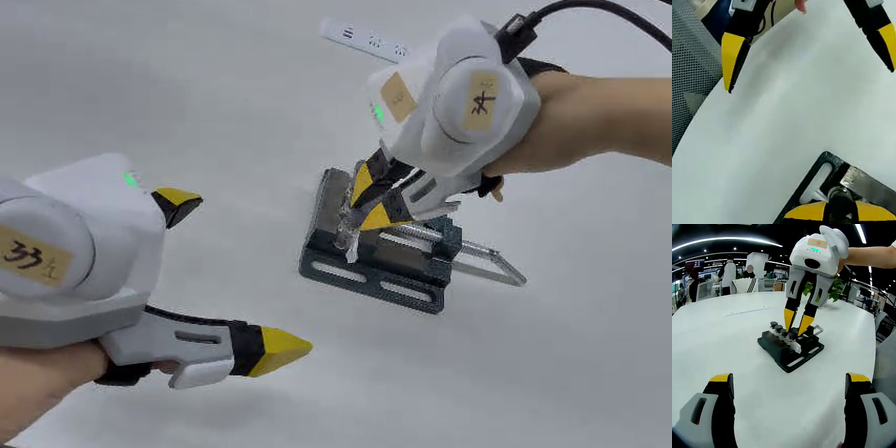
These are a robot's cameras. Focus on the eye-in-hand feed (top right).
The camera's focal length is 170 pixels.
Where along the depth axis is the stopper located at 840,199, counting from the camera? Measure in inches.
About 4.5 in.
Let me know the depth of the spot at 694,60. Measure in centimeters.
About 23.7 cm.
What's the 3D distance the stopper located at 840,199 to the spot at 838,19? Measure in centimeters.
About 26.9 cm.
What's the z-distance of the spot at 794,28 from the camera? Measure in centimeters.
About 26.0 cm.
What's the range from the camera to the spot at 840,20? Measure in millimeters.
About 252 mm.
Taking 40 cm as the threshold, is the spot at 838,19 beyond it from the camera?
No.
